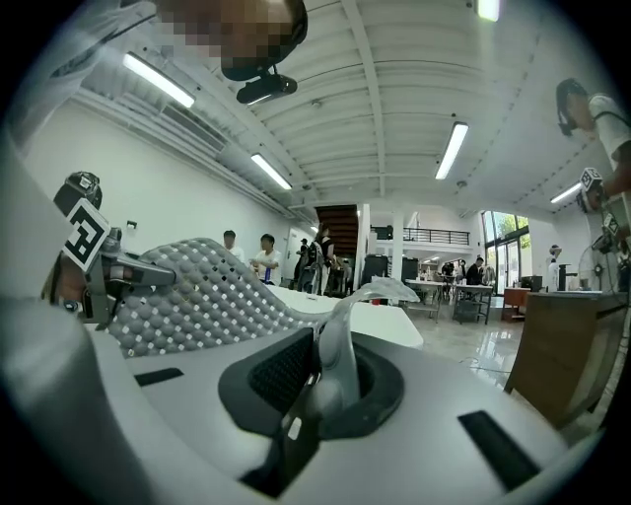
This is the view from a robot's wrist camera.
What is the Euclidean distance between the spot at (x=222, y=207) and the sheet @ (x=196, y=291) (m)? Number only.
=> 3.35
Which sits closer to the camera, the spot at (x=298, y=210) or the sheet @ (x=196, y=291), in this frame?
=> sheet @ (x=196, y=291)
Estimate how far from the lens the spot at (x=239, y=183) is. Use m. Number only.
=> 2.73
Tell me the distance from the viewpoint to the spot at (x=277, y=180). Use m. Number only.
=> 2.69
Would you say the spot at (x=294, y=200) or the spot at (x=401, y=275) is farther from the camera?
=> spot at (x=294, y=200)
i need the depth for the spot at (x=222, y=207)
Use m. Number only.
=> 2.83
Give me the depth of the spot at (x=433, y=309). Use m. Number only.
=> 2.33
